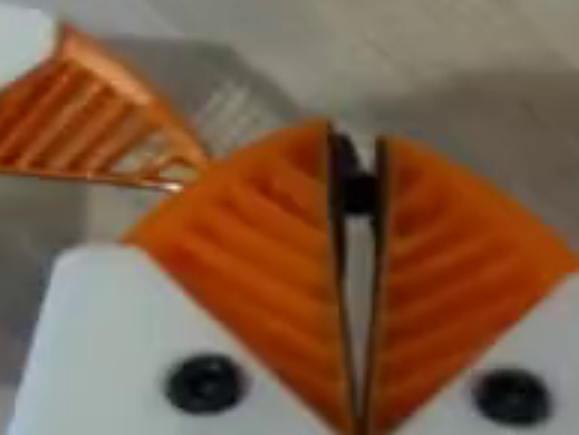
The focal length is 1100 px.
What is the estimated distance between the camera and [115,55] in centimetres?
43.7

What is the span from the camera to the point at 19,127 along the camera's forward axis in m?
0.268

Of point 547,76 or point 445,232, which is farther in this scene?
point 547,76

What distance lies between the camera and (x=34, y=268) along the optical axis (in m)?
0.451

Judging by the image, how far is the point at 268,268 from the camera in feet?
0.533

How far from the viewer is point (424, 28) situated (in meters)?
0.421

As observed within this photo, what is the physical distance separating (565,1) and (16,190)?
23.0 centimetres

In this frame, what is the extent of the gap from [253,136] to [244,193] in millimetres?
264

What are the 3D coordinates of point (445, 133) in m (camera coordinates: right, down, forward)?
(0.061, -0.033, 0.425)

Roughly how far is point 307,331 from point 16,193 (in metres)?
0.317

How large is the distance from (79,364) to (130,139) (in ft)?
0.436

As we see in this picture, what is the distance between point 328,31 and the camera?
0.426 meters

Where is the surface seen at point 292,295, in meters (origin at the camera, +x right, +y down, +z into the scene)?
(0.001, 0.011, 0.158)

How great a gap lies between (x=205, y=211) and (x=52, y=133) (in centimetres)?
11.1

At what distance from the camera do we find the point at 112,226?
1.461 ft

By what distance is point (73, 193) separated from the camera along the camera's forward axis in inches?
17.52

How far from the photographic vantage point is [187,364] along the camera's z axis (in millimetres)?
144

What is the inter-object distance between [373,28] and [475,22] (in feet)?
0.131

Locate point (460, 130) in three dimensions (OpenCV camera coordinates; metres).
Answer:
(0.067, -0.034, 0.424)
